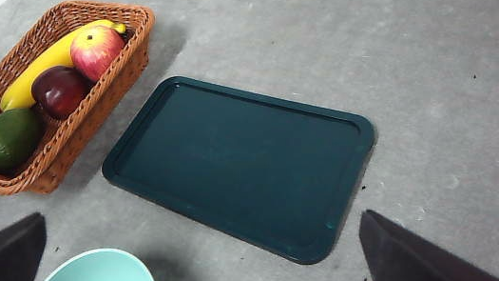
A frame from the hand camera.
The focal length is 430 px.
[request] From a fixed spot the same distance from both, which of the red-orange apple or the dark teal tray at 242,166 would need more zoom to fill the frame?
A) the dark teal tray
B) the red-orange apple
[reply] B) the red-orange apple
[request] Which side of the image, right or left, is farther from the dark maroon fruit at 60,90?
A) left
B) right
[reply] B) right
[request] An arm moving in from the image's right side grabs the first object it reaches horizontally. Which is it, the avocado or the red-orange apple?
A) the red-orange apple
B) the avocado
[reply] A) the red-orange apple
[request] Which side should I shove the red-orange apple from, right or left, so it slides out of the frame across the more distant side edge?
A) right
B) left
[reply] B) left
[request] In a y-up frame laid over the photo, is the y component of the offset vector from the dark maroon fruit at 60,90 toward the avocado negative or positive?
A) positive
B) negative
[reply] B) negative
